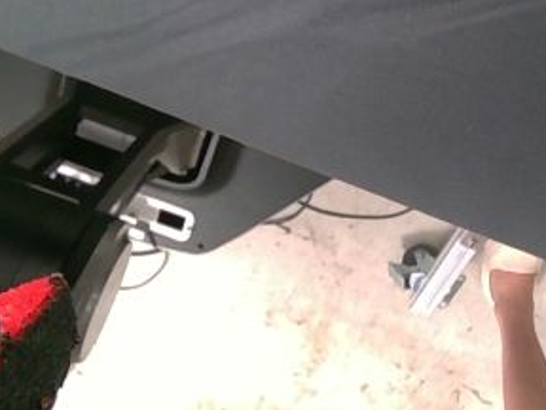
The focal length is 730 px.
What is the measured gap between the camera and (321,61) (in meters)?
0.231

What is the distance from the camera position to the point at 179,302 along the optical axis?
164.2 cm

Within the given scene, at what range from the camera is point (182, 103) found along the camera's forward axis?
0.826 feet

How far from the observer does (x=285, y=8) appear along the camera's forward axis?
222 mm

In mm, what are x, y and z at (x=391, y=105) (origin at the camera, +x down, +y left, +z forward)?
(-33, -39, 236)

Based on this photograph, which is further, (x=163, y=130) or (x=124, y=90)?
(x=163, y=130)

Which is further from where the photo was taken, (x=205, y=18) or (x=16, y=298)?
(x=205, y=18)

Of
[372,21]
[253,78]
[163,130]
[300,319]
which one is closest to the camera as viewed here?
[372,21]

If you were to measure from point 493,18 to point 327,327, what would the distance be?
1426 millimetres

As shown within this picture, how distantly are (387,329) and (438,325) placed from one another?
0.110 m

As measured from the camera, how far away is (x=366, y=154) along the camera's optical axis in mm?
250

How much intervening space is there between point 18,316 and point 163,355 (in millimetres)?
1723

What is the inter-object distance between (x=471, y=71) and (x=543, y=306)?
4.285 feet

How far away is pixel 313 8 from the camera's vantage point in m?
0.220

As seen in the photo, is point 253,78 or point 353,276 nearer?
point 253,78

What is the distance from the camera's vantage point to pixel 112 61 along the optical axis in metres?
0.246

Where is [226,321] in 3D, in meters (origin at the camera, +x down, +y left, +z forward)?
(0.251, 0.097, 1.653)

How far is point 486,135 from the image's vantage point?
0.236 m

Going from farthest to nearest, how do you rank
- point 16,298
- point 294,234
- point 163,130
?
point 294,234 → point 163,130 → point 16,298

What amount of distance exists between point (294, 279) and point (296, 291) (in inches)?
1.26

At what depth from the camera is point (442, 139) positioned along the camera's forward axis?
0.788 feet

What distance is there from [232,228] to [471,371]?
0.825 meters

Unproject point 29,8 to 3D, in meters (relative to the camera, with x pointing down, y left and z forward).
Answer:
(-0.063, 0.078, 0.241)
